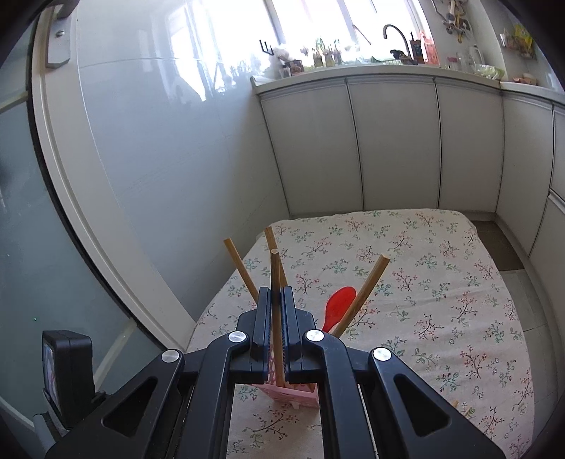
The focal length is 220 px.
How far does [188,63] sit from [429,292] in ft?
2.776

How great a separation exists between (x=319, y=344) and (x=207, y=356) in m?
0.042

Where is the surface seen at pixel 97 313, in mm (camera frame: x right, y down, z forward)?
(-247, 103, 210)

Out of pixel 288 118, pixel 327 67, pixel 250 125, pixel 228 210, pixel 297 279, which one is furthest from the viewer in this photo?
pixel 327 67

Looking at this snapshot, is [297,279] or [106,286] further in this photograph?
[297,279]

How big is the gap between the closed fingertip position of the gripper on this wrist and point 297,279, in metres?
0.320

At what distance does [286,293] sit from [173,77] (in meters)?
0.628

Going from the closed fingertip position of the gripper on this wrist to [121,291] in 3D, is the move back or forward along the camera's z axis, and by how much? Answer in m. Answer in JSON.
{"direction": "forward", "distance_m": 0.106}

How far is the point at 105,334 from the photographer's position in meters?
0.214

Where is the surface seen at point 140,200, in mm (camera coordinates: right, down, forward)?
(-287, -82, 391)

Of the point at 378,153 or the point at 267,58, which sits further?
the point at 267,58

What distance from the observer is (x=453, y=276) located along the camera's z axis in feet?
1.049

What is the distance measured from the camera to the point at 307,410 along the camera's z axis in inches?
8.72

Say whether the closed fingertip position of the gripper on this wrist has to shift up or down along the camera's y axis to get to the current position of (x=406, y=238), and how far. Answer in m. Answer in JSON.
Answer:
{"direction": "up", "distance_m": 0.037}

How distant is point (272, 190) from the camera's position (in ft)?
3.288

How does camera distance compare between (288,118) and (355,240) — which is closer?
(355,240)

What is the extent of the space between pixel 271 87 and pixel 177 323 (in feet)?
3.141

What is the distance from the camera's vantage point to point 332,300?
0.683 ft

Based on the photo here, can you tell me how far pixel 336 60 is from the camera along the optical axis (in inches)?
40.87

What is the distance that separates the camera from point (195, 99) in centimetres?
51.1

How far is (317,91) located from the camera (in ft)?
2.501

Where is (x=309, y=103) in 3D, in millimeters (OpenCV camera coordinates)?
(148, -590, 807)

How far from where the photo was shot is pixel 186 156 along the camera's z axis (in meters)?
0.511

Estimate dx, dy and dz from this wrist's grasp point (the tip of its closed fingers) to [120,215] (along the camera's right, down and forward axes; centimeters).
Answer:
(-21.4, -6.8, 11.3)

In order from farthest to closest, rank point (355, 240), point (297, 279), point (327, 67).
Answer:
point (327, 67) → point (355, 240) → point (297, 279)

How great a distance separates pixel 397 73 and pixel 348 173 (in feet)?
1.769

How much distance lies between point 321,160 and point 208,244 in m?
0.659
